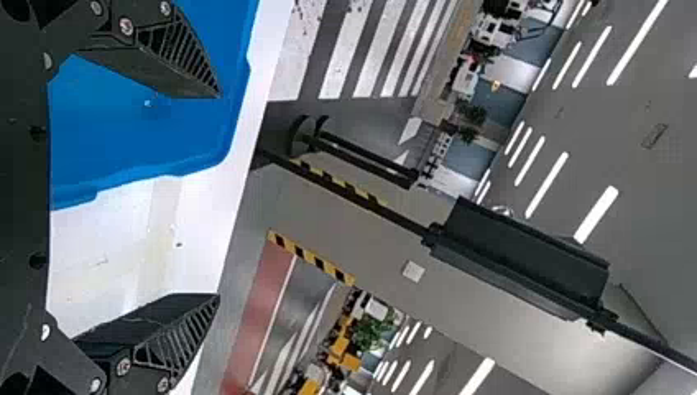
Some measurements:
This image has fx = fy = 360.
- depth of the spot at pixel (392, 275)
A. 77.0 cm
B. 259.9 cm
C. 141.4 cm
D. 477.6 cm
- B
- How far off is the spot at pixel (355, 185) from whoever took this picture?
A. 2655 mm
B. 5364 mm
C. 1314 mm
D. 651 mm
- A
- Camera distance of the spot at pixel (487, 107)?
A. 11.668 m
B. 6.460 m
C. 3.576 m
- A
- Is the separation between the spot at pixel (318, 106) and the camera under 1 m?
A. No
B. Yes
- A
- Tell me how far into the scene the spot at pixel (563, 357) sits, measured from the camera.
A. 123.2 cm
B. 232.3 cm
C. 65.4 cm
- B
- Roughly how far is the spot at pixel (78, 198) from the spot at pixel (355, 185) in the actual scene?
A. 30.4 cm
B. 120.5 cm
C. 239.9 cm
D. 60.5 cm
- C
